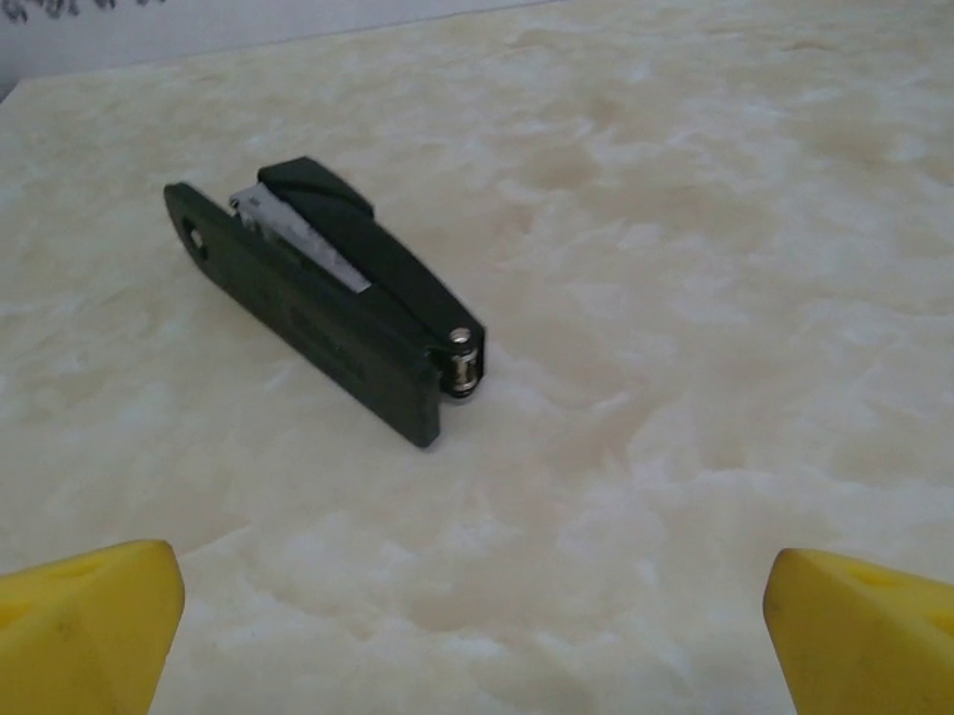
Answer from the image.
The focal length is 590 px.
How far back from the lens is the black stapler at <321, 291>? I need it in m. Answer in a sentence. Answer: The black stapler at <321, 291> appears at a camera distance of 0.191 meters.
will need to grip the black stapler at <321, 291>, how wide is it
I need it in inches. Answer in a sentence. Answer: The black stapler at <321, 291> measures 2.2 inches across.
